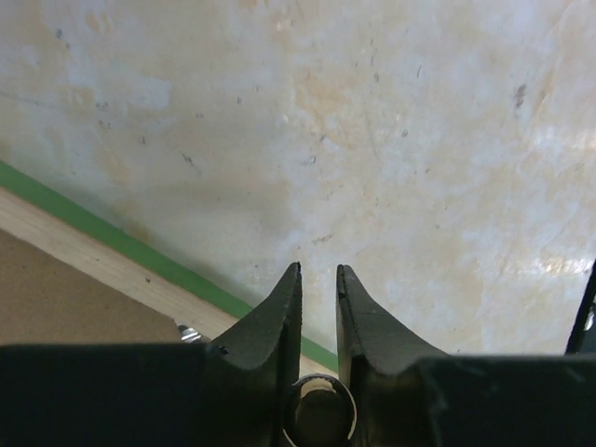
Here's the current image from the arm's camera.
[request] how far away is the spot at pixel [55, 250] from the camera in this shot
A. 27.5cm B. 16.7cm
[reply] B. 16.7cm
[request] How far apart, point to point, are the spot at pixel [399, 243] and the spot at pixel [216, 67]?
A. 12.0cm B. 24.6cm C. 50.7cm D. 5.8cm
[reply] A. 12.0cm
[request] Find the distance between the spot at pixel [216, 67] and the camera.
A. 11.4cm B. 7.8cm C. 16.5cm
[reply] C. 16.5cm
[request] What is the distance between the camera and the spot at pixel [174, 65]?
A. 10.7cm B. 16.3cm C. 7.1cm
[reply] B. 16.3cm
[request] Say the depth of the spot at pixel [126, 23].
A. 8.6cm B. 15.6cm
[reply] B. 15.6cm
